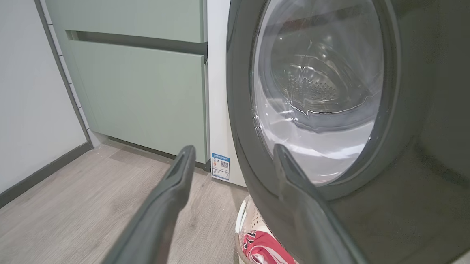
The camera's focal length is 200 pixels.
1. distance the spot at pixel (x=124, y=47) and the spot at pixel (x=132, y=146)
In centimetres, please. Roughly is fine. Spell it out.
fifty-four centimetres
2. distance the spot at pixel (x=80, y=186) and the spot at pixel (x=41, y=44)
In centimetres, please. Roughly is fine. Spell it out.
fifty-two centimetres
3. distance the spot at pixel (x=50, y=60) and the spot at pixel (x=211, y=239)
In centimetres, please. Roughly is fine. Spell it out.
eighty-two centimetres
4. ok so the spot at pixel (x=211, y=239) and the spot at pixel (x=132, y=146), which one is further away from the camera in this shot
the spot at pixel (x=132, y=146)
